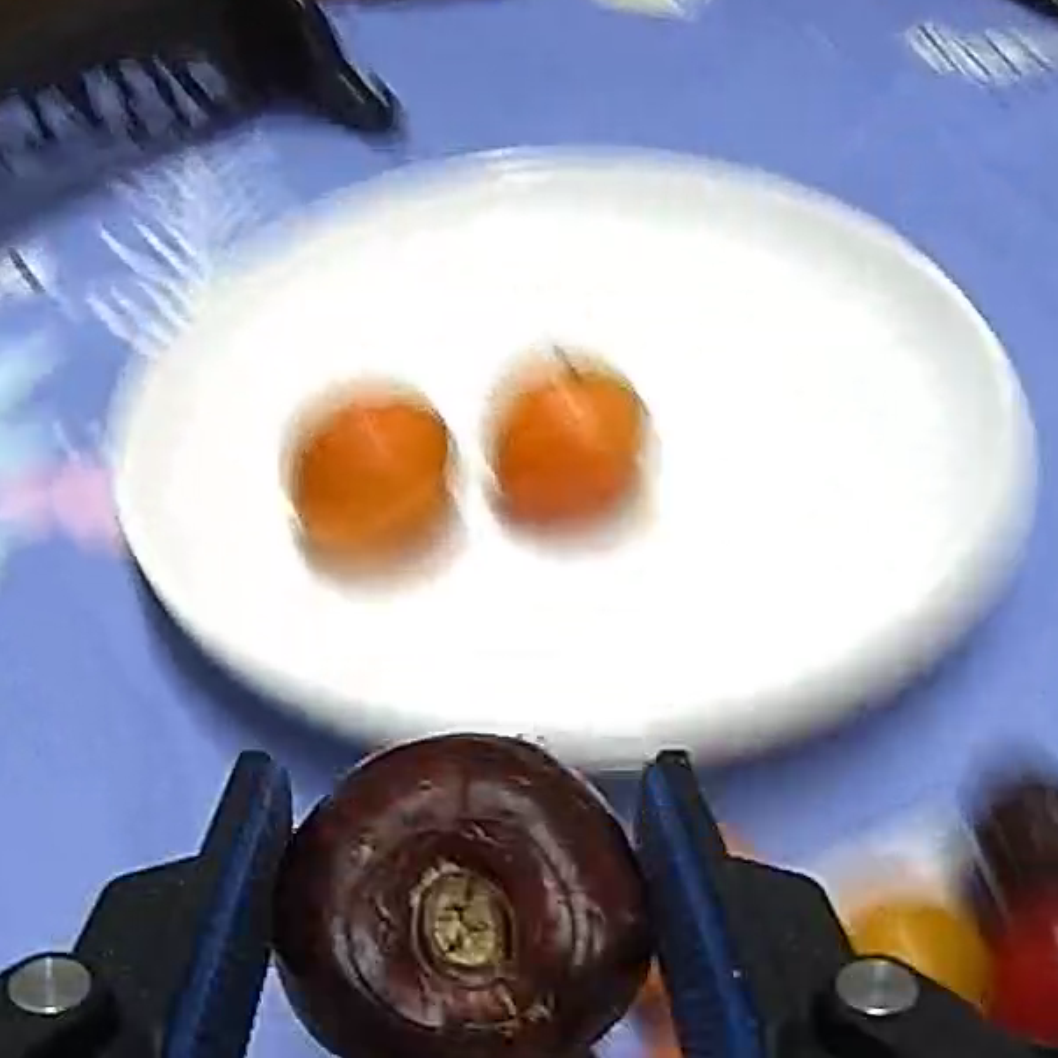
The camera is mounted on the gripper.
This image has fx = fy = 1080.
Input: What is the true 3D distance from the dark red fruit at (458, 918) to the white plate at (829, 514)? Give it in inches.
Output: Close to 8.2 in.
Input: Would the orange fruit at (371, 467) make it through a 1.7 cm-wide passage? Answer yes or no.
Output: no
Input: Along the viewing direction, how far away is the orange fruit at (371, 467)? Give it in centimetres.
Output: Estimated at 26.6 cm.
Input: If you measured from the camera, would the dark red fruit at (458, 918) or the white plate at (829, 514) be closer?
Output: The dark red fruit is nearer the lens.
